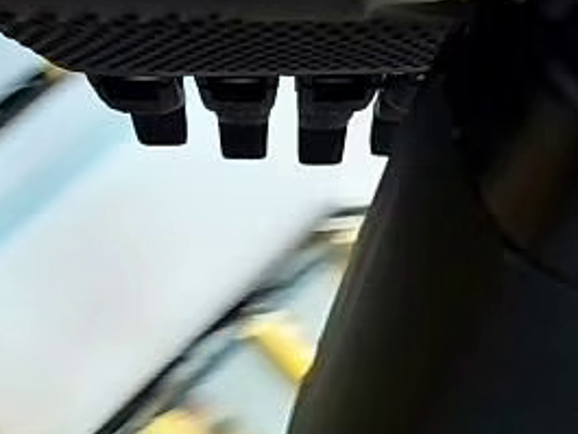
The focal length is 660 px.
- the surface at 419,22 distance from lens (cm): 6.6
- dist the surface at 134,25 to the surface at 376,221 (cm): 3.2
- camera proximity the surface at 439,267 vs the surface at 387,73: surface at 439,267
- spatial distance the surface at 326,25 to the surface at 387,73 (cm): 2.1
- distance camera to the surface at 376,221 (cm): 7.0
- distance from camera to the surface at 134,25 (cm): 6.7
